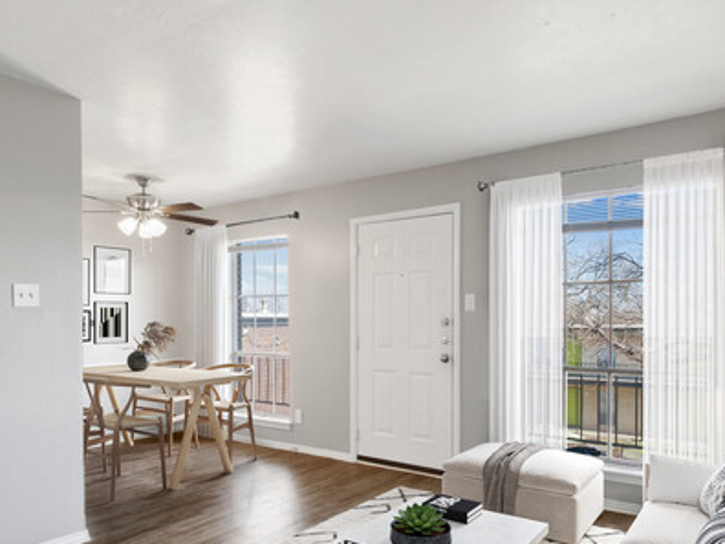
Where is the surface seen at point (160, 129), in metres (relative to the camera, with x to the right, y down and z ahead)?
(-1.32, -0.92, 3.84)

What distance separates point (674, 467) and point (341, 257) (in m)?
3.22

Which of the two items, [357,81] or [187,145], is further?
[187,145]

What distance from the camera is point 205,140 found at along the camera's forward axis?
4.07 meters

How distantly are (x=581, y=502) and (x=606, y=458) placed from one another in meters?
0.97

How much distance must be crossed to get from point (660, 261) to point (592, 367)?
3.15 ft

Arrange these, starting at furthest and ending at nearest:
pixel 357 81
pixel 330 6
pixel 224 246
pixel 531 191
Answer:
pixel 224 246
pixel 531 191
pixel 357 81
pixel 330 6

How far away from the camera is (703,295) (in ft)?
11.0

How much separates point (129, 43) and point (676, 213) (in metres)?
3.12

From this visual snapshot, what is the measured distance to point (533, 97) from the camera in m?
3.29

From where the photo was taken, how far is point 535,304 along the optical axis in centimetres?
400

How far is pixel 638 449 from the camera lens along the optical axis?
3.99 m

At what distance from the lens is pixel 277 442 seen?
222 inches

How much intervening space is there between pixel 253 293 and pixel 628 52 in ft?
14.2

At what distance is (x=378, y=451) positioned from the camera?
4.93 m

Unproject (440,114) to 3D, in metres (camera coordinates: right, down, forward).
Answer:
(0.47, -0.95, 3.56)

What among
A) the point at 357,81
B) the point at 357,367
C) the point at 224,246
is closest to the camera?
the point at 357,81

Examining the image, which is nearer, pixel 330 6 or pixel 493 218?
pixel 330 6

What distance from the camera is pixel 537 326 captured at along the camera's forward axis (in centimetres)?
398

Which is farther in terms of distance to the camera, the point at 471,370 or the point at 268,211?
the point at 268,211

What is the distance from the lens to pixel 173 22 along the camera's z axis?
2486 mm

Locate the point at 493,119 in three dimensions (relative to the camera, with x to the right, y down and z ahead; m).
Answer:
(0.81, -0.93, 3.64)

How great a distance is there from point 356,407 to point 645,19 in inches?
145
